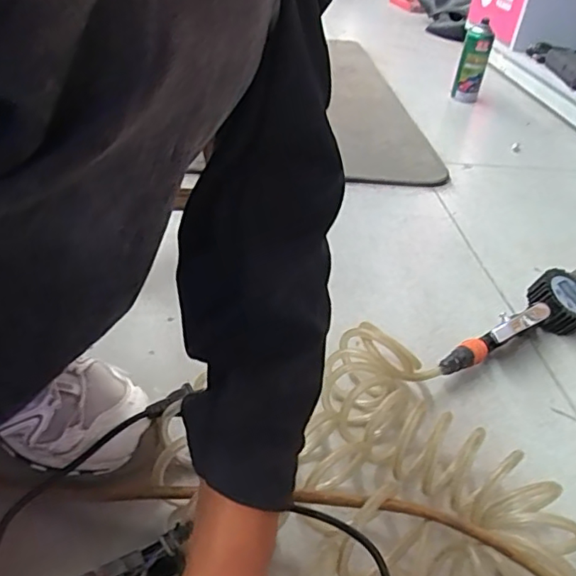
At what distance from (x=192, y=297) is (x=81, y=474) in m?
0.216

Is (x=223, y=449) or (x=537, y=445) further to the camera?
(x=537, y=445)

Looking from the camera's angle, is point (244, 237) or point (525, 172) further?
point (525, 172)

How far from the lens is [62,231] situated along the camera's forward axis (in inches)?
9.26

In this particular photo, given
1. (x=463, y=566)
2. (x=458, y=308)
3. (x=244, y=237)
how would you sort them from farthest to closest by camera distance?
(x=458, y=308) > (x=463, y=566) > (x=244, y=237)

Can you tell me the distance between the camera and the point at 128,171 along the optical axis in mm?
212

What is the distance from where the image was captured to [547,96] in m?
1.447

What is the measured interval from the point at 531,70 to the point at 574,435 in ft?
4.230

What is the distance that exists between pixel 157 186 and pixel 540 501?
0.389 metres

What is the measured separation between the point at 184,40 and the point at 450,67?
7.025 ft

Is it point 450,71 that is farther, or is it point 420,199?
point 450,71

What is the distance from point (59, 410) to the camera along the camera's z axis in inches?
17.35

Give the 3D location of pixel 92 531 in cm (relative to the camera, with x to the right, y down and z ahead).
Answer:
(-14.7, 18.3, 42.3)

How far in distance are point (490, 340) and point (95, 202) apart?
1.628 ft

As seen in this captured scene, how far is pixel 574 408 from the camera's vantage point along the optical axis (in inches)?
23.03

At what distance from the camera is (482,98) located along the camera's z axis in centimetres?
152.6

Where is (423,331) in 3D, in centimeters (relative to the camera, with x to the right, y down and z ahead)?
(15.8, 5.1, 65.7)

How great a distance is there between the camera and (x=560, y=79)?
1.401 metres

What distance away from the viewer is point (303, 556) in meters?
0.427

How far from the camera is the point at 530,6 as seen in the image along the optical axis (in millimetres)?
1588

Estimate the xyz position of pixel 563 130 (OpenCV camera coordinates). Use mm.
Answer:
(657, -375, 1350)

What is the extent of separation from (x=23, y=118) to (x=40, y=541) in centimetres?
35.7

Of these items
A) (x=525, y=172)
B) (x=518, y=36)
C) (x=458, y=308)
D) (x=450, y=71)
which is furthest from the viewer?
(x=450, y=71)
